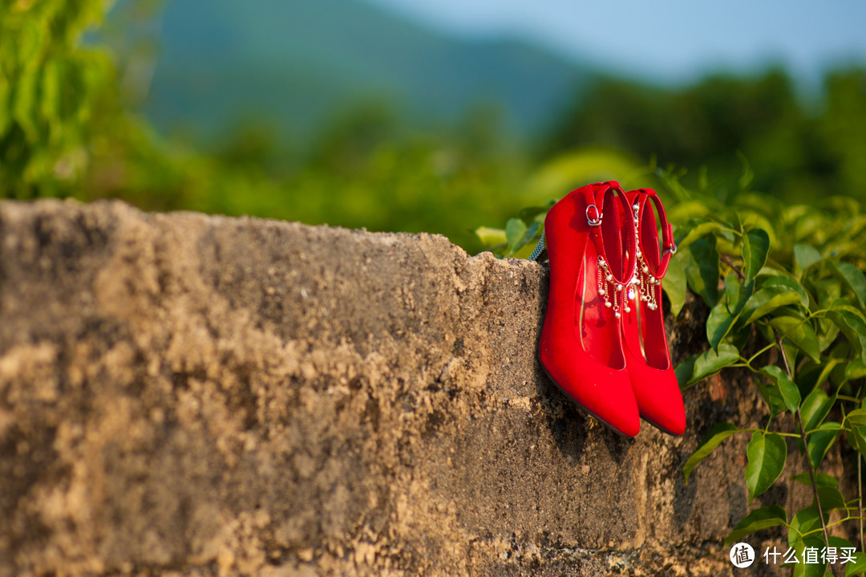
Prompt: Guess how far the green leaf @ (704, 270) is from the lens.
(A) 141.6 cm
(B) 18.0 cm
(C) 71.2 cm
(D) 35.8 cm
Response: C

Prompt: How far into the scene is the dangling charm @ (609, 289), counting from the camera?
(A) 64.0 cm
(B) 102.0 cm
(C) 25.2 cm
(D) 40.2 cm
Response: A

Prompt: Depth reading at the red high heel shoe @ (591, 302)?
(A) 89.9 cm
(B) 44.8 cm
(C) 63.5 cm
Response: C

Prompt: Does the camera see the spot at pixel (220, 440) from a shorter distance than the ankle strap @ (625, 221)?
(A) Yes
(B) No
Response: A

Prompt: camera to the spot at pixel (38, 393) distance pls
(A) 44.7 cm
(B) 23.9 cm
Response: A

